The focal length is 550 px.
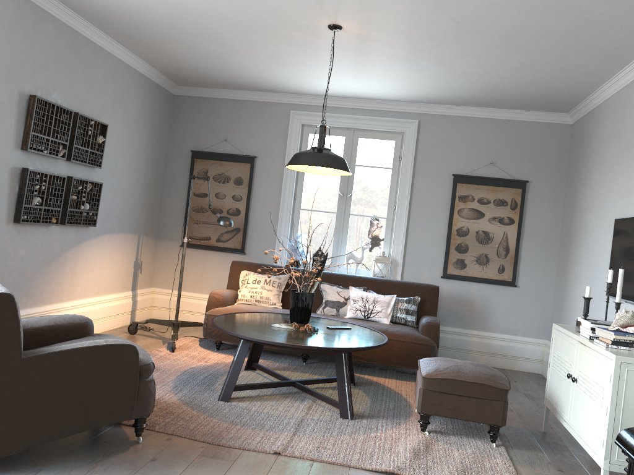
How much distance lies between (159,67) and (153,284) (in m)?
2.48

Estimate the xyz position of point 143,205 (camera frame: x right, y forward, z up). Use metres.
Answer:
(-1.91, 6.04, 0.31)

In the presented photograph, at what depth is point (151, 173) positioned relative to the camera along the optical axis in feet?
20.2

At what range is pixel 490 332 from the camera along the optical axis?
19.3 ft

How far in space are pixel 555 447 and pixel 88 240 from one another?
417cm

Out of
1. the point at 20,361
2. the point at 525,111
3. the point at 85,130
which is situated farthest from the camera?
the point at 525,111

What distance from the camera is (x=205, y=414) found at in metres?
3.37

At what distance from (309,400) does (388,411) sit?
0.56m

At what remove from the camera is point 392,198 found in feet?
20.0

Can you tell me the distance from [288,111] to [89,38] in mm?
2270

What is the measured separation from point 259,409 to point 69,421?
132cm

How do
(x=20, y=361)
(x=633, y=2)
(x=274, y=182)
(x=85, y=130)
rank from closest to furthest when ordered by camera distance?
(x=20, y=361) < (x=633, y=2) < (x=85, y=130) < (x=274, y=182)

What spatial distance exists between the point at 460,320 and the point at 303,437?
10.5 feet

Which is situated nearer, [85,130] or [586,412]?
[586,412]

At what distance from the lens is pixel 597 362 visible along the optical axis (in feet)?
9.66

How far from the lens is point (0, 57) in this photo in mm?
3768

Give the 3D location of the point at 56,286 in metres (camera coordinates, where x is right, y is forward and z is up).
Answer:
(-2.21, 4.67, -0.45)

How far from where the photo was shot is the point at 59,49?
437cm

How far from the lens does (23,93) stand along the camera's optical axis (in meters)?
4.03

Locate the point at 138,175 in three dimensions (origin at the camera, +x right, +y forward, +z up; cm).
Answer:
(-190, 585, 62)

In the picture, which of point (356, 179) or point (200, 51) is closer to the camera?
point (200, 51)

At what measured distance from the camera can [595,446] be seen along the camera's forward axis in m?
2.84
